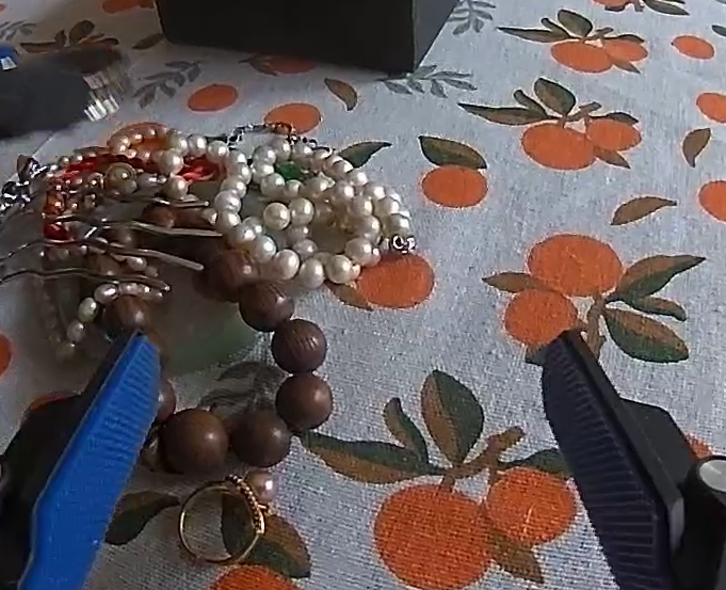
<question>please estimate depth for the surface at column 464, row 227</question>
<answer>19.7 cm.</answer>
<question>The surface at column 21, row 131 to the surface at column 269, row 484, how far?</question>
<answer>10.9 cm.</answer>
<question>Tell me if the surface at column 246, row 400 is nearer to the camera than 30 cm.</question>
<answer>Yes.</answer>
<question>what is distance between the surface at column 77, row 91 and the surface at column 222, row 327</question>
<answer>7.7 cm.</answer>
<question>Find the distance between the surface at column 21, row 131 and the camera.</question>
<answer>15.2 cm.</answer>
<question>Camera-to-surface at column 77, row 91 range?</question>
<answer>16.2 cm.</answer>
